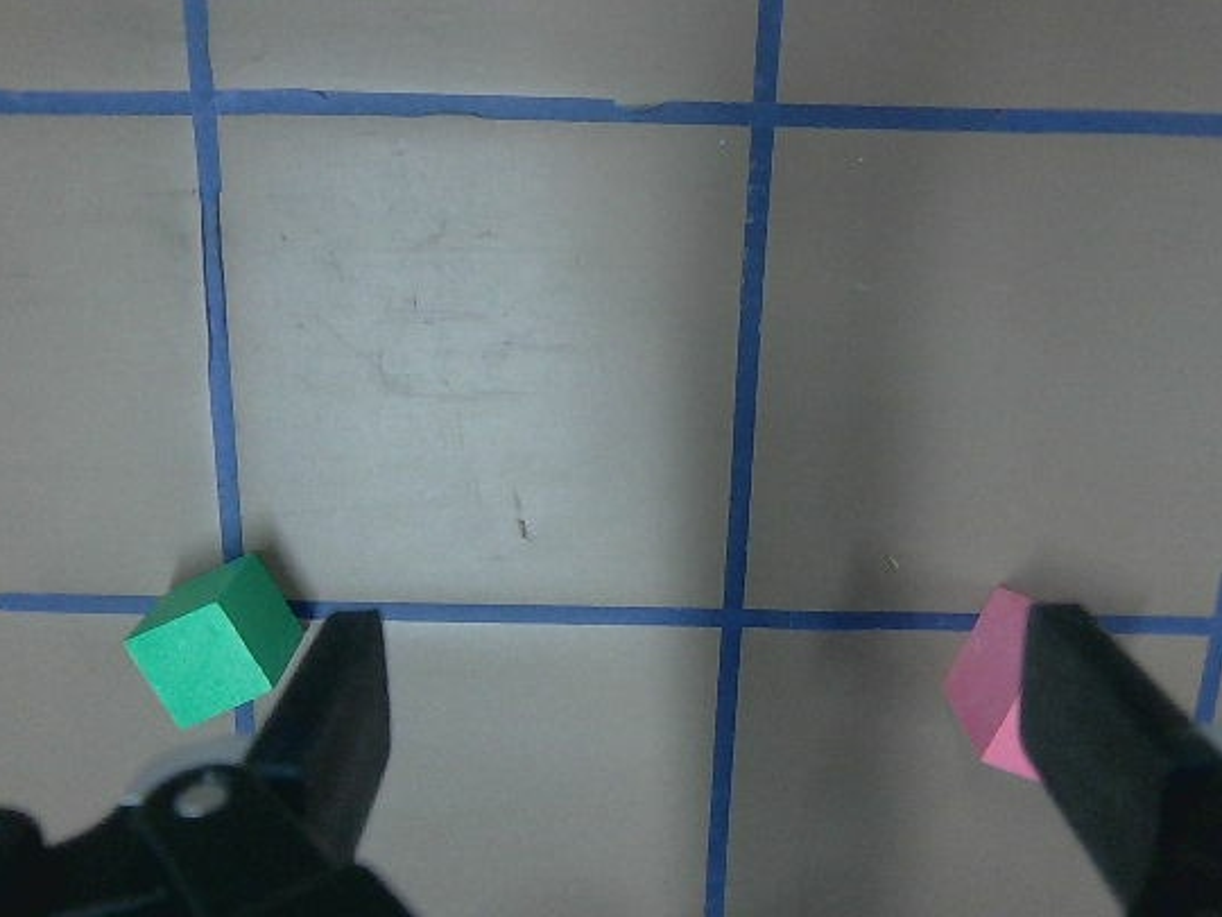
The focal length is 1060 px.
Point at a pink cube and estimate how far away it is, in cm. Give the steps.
Position in the image: (983, 684)
Endpoints: (986, 608), (992, 764)
Apparent span = √((992 - 986)² + (764 - 608)²) = 156 px
True span ≈ 7.4 cm
Depth = focal length × true span / apparent span = 1060 × 7.4 / 156 = 50.3 cm
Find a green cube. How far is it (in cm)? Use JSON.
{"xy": [213, 646], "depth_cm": 45.9}
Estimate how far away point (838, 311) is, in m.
0.48
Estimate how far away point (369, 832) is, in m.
0.55
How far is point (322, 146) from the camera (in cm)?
45.6
